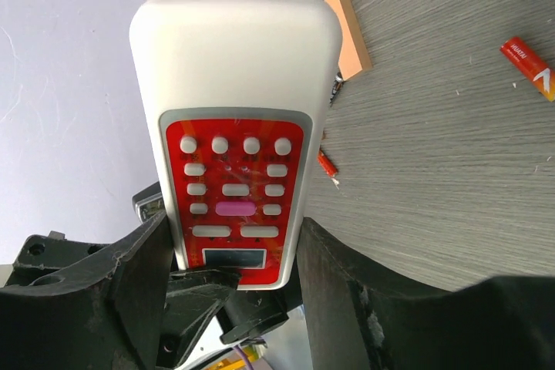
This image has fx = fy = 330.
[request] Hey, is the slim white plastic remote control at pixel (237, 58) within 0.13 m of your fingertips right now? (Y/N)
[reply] Y
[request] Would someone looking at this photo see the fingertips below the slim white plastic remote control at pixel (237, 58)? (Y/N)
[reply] Y
